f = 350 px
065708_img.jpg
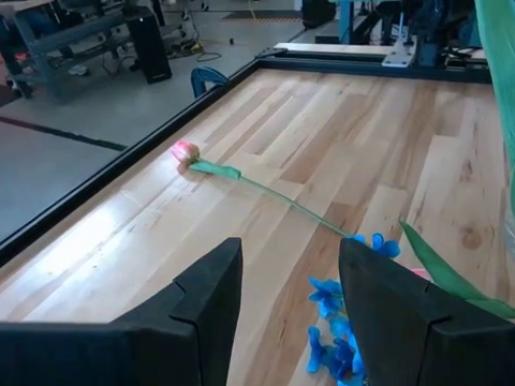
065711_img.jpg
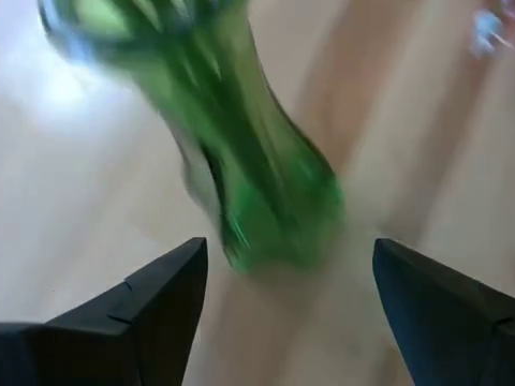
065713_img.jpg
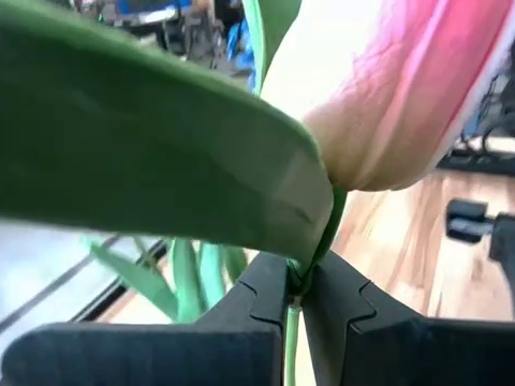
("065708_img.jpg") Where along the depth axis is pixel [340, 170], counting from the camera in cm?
47.0 cm.
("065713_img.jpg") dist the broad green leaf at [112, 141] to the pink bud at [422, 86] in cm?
6.7 cm.
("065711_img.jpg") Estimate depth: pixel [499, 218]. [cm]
14.3 cm.
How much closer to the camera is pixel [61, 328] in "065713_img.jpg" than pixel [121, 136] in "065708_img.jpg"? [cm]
262.6 cm.
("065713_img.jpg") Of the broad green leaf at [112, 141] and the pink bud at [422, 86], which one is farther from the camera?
The pink bud.
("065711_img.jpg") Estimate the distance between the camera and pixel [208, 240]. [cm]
17.0 cm.
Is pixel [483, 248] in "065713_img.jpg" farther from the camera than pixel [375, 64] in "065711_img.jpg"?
Yes.
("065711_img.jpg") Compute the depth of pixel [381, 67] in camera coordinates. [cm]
18.2 cm.
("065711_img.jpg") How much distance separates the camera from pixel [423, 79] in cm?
17.4 cm.
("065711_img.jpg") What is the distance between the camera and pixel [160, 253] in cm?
17.3 cm.
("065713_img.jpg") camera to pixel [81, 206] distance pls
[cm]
5.0 cm.
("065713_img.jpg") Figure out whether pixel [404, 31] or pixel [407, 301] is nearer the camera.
Pixel [404, 31].
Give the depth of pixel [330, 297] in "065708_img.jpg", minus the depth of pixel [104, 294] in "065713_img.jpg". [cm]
-21.9 cm.
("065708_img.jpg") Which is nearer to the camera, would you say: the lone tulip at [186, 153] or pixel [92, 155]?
The lone tulip at [186, 153].
